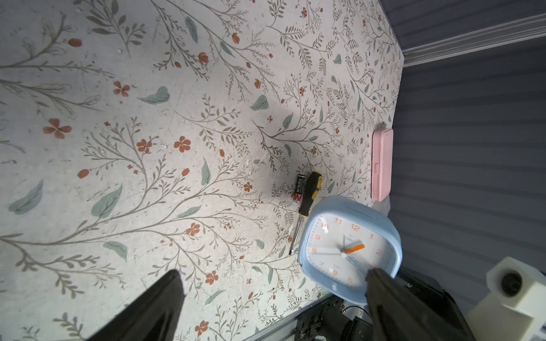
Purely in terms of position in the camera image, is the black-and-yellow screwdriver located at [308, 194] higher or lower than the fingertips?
higher
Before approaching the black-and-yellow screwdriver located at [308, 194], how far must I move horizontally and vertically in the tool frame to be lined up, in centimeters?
right: 6.6 cm / down: 10.3 cm
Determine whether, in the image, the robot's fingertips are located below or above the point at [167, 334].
above
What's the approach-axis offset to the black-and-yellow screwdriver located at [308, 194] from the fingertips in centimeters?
22.6 cm
